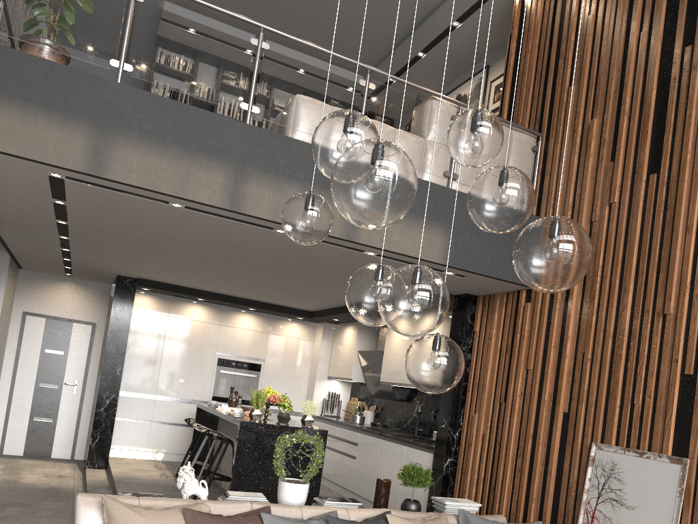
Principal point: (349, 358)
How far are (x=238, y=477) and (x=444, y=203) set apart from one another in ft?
10.1

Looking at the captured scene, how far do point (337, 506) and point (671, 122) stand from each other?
3.46 metres

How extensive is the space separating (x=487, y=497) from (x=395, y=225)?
8.09 ft

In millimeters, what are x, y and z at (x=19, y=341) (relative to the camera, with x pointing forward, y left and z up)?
(8532, 4713, 253)

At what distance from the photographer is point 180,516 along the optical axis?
3.23m

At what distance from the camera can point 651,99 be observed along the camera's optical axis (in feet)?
13.7

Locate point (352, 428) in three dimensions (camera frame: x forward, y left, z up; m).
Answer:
(7.56, -0.04, -0.87)

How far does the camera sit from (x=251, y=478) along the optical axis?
5646 mm

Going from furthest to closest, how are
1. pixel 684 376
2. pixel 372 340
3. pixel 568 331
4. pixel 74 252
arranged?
pixel 372 340
pixel 74 252
pixel 568 331
pixel 684 376

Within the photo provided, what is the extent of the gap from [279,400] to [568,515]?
290cm

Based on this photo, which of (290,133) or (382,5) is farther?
(382,5)

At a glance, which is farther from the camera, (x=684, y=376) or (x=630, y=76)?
(x=630, y=76)

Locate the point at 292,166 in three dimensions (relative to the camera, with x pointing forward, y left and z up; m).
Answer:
(4.12, 0.39, 1.33)

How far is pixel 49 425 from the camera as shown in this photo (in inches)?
342

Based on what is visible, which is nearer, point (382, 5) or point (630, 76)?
point (630, 76)

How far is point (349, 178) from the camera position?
1531mm

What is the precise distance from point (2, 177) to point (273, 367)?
211 inches

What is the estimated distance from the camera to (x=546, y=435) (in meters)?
4.65

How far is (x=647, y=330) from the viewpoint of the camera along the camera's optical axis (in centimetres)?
395

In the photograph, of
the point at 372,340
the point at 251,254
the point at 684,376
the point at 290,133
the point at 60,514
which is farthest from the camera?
the point at 372,340

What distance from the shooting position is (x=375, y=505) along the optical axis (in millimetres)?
4352

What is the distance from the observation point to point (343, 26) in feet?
23.9

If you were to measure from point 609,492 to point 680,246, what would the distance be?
5.46ft
